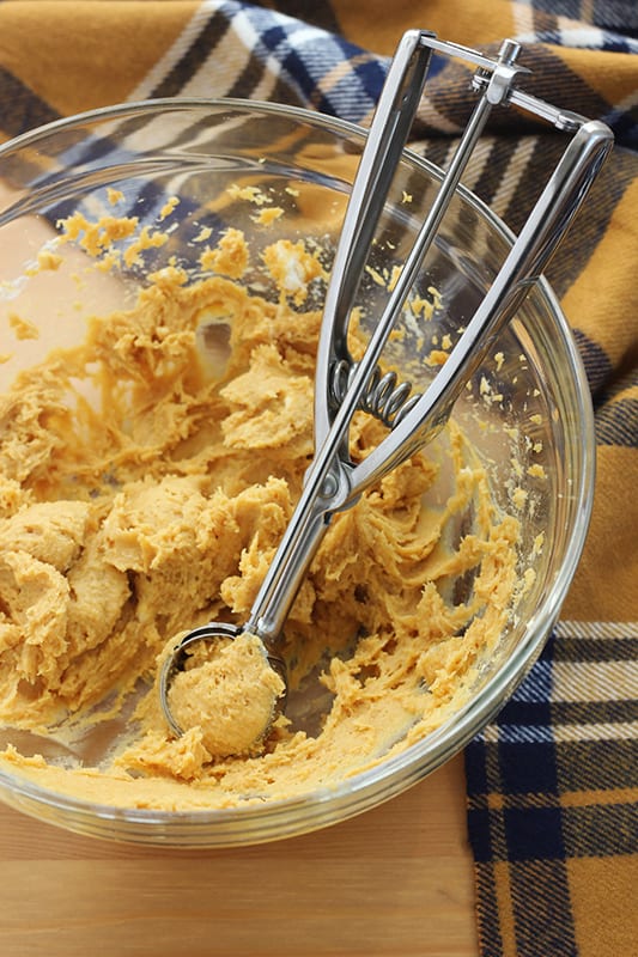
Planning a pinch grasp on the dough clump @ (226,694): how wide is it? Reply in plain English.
Approximately 3.5 cm.
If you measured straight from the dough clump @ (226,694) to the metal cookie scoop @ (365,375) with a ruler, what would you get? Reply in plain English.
Approximately 10.2 cm.
